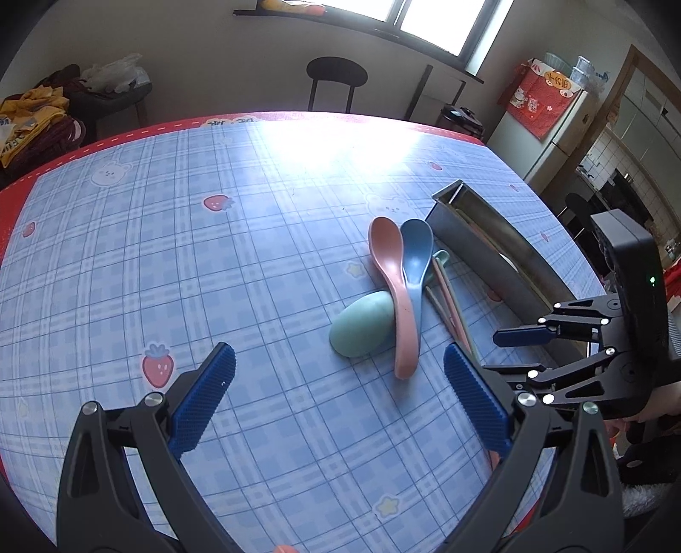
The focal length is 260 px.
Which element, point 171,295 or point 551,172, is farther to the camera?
point 551,172

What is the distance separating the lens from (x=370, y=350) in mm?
181

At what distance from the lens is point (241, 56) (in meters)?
0.691

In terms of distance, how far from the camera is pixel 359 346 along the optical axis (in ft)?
0.579

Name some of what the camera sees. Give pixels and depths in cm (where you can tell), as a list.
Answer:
- fridge [553,141]
- pink spoon [394,294]: 19.3 cm
- metal utensil box [490,243]
- black stool [337,69]: 79.2 cm
- blue spoon [415,272]: 22.1 cm
- green spoon [362,326]: 17.7 cm

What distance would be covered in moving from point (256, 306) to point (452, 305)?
16.0cm

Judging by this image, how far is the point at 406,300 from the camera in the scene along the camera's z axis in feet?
0.624

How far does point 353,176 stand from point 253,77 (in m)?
0.892

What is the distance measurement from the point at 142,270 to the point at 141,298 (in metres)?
0.026

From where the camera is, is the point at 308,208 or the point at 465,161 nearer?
the point at 308,208

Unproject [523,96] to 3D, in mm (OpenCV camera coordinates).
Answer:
(1299, -1267, 1228)

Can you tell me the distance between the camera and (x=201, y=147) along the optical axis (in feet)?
0.885

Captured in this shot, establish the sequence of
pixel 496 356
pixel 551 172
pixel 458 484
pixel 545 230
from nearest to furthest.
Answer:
pixel 458 484 < pixel 496 356 < pixel 545 230 < pixel 551 172

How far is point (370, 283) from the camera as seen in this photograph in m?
0.221

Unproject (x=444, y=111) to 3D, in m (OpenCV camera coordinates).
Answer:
(0.558, -0.878, 1.167)

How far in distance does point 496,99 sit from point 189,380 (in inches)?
91.10

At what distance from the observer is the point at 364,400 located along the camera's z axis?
0.162m

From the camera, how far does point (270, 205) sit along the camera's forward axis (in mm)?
242
